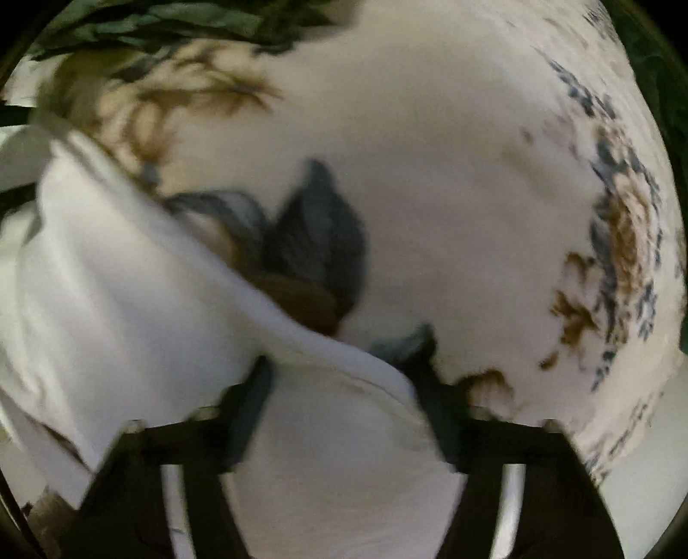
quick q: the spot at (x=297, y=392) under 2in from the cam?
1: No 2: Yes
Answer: 1
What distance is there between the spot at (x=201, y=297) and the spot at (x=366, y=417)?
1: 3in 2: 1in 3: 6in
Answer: 1
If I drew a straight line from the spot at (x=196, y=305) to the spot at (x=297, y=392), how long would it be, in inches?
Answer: 2in.
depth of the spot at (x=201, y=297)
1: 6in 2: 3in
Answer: 2
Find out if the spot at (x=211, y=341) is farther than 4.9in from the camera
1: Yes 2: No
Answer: 2
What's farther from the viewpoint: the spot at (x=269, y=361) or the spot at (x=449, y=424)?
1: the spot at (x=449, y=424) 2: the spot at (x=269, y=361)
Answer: 2
